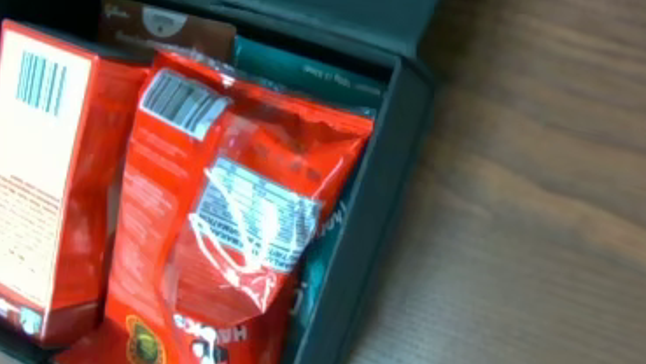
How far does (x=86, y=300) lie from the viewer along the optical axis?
0.890 feet

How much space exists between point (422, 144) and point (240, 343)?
12.4 centimetres

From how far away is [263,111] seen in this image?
0.723ft

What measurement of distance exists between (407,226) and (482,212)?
0.036 m

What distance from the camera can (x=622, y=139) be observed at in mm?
244

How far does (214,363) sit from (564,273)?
15.8 centimetres

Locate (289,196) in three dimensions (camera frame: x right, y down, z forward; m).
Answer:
(-0.012, 0.006, 0.205)

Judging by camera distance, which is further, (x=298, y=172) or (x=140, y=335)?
(x=140, y=335)

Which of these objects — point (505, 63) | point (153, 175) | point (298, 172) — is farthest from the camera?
point (505, 63)

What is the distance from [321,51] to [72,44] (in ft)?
0.344

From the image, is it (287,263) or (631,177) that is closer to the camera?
(287,263)

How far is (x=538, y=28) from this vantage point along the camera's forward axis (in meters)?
0.252

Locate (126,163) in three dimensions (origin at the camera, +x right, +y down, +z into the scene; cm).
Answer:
(-8.5, -0.8, 24.6)

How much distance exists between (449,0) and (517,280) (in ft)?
0.432

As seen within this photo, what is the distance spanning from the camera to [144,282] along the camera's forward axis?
0.247m

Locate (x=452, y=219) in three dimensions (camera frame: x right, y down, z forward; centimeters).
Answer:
(6.1, 1.8, 26.8)

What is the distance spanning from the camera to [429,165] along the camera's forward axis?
0.269 m

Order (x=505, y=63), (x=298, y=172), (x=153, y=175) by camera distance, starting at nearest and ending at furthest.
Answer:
1. (x=298, y=172)
2. (x=153, y=175)
3. (x=505, y=63)

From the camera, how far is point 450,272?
10.61 inches

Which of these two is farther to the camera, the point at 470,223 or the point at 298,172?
the point at 470,223

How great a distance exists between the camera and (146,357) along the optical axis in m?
0.260

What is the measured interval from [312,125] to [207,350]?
0.096 meters

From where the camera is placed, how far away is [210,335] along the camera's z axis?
0.214m
